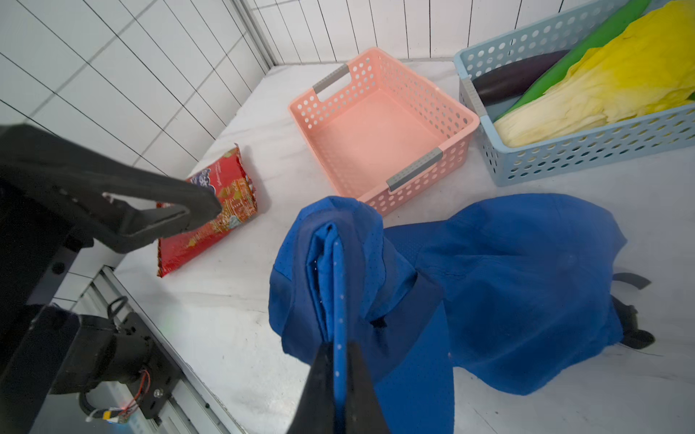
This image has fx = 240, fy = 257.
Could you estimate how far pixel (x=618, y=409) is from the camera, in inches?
8.6 inches.
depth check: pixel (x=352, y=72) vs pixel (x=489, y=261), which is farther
Pixel (x=352, y=72).
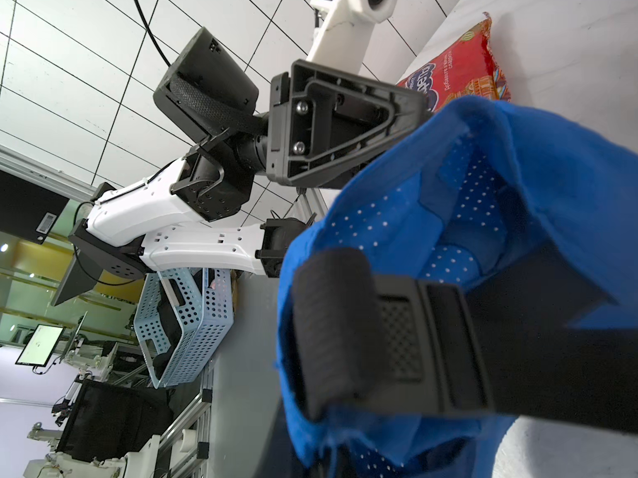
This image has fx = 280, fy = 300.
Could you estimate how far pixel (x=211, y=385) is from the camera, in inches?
28.1 inches.
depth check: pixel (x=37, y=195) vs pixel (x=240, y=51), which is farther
Pixel (x=37, y=195).
